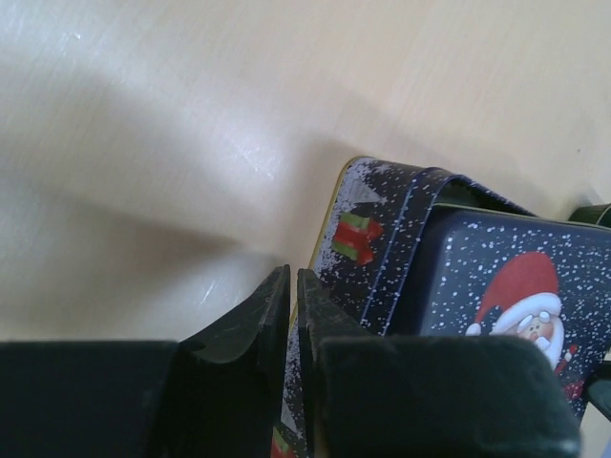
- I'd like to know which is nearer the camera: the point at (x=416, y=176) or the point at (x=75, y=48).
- The point at (x=75, y=48)
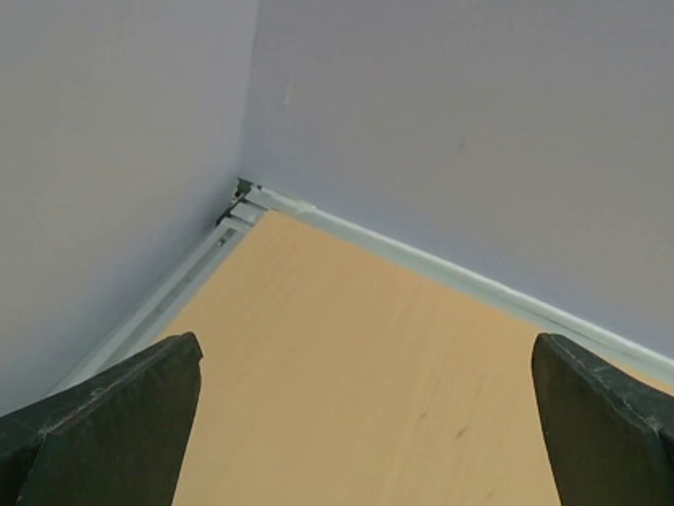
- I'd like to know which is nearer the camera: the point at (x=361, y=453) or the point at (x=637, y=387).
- The point at (x=637, y=387)
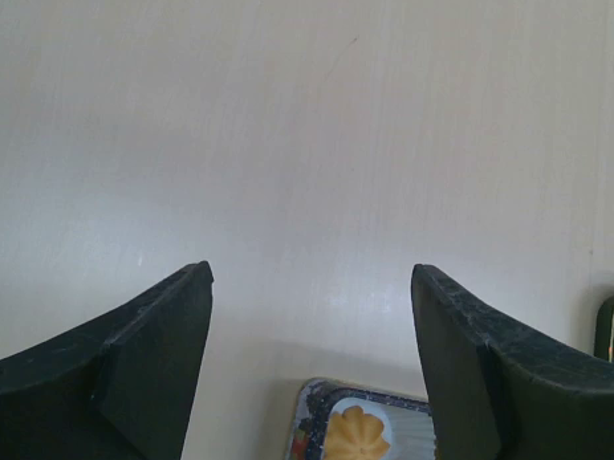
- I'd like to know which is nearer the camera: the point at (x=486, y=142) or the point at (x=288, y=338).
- The point at (x=288, y=338)
